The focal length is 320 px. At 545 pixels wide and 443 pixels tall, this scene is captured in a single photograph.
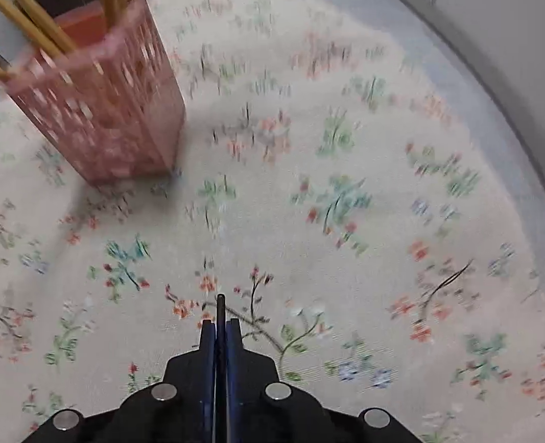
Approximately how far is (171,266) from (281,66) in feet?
0.597

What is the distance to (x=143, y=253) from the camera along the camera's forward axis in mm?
172

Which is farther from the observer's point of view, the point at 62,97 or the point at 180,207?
the point at 180,207

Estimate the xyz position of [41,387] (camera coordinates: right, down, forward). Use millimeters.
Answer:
(-137, 99, 132)

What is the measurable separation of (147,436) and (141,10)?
181mm

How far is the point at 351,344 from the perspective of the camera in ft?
0.480

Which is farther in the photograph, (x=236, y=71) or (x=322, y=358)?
(x=236, y=71)

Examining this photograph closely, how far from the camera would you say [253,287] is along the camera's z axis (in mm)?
161

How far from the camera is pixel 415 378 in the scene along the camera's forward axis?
13.7 cm

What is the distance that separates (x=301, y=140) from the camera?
20.5 centimetres

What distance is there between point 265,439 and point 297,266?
11.0 cm

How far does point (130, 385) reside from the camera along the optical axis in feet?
0.448

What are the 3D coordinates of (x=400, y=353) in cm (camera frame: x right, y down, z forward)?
(6.9, 6.5, 14.3)

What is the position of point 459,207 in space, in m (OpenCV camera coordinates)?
(0.120, -0.012, 0.176)

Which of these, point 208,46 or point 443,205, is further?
point 208,46

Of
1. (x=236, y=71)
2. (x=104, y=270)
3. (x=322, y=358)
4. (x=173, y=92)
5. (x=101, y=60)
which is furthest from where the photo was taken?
(x=236, y=71)

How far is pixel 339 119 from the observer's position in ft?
0.698

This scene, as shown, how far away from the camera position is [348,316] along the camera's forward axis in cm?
15.3

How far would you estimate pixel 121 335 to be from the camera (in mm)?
149

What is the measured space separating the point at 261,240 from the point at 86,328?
114 millimetres

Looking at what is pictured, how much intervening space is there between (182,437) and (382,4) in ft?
3.834

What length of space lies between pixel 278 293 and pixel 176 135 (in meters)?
0.125

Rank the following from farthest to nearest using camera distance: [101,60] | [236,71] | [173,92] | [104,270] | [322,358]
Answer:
[236,71], [173,92], [104,270], [322,358], [101,60]
